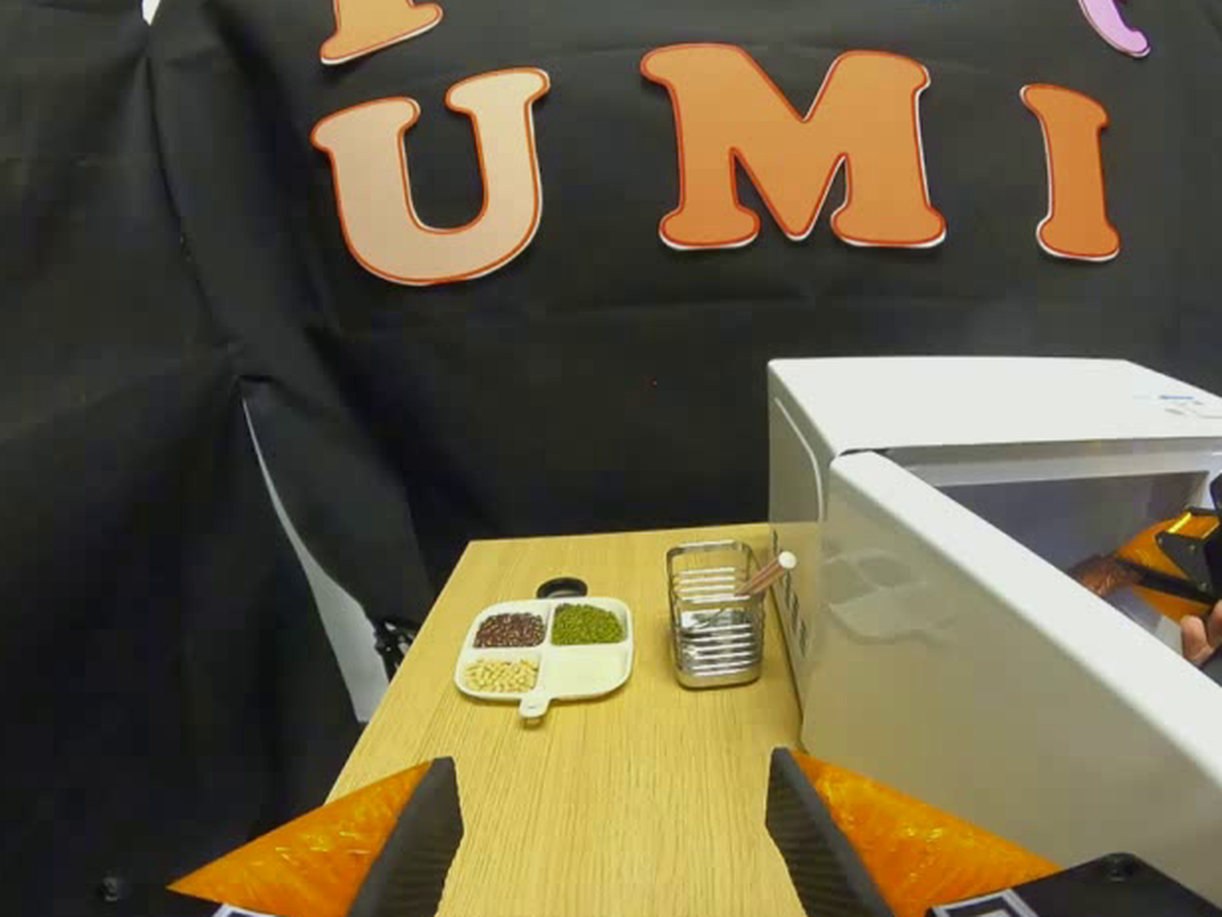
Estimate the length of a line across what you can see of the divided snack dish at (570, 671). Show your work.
Real span ≈ 16.0 cm
Edge pixels: (457, 657), (633, 657)
Span in pixels = 633 - 457 = 176 px
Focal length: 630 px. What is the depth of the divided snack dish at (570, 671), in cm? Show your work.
Depth = focal length × real span / span in pixels = 630 × 16.0 / 176 = 57.3 cm
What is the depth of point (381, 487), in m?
0.961
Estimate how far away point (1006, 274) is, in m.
0.657
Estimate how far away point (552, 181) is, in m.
0.674
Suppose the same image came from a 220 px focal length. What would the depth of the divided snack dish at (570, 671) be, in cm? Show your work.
Depth = focal length × real span / span in pixels = 220 × 16.0 / 176 = 20.0 cm
